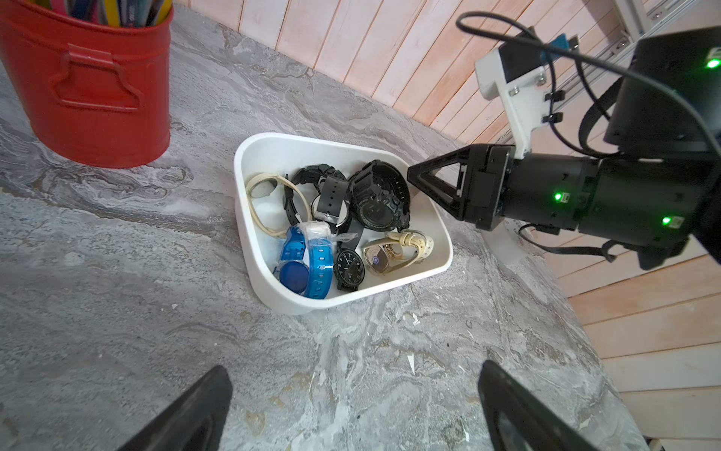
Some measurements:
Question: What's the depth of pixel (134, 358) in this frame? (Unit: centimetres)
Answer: I'd say 16.8 cm.

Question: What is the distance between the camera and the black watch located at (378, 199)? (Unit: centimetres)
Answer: It's roughly 27.0 cm from the lens.

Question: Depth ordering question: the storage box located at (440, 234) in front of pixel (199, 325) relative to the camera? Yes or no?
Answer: No

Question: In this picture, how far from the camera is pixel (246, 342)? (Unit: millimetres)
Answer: 207 mm or so.

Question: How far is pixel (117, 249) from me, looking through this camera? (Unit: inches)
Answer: Approximately 7.5 in.

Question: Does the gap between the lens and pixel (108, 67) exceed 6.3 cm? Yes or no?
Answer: Yes

